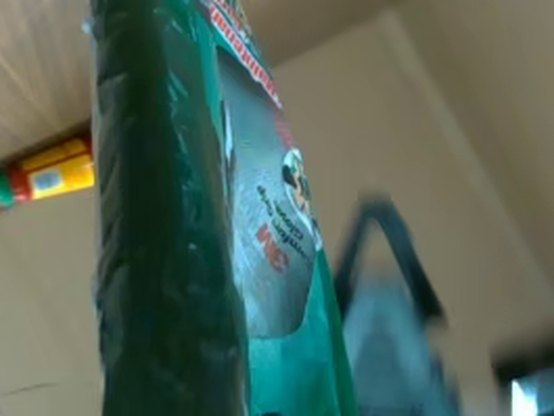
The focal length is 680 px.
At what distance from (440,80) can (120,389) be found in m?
0.98

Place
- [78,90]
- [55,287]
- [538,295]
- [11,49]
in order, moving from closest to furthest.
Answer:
1. [11,49]
2. [78,90]
3. [55,287]
4. [538,295]

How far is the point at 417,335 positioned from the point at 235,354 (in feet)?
0.64

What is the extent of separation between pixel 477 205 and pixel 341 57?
0.28 m

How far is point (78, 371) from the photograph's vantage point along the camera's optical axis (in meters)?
0.92

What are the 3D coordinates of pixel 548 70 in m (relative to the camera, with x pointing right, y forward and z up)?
(0.298, 0.772, 0.152)

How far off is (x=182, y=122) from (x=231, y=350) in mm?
29

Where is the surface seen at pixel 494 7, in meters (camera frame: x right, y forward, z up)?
(0.248, 0.799, 0.231)

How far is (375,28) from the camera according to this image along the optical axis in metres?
0.97

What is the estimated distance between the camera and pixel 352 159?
3.151 ft

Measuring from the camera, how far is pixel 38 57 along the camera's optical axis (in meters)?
0.50

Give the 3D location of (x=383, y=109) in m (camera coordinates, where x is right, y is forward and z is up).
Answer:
(0.147, 0.968, 0.138)

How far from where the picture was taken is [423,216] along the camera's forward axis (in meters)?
0.97

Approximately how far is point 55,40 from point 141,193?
0.46 m

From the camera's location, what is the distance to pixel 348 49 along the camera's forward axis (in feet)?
3.16

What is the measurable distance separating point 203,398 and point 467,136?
96.9cm

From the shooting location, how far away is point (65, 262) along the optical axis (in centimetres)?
92.6

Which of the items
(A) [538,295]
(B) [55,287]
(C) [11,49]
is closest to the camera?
(C) [11,49]

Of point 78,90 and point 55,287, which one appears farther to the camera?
point 55,287

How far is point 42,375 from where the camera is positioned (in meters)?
0.92

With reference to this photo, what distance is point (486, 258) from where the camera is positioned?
3.218 feet

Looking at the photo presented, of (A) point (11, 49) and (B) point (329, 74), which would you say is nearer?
(A) point (11, 49)

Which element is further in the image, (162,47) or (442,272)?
(442,272)
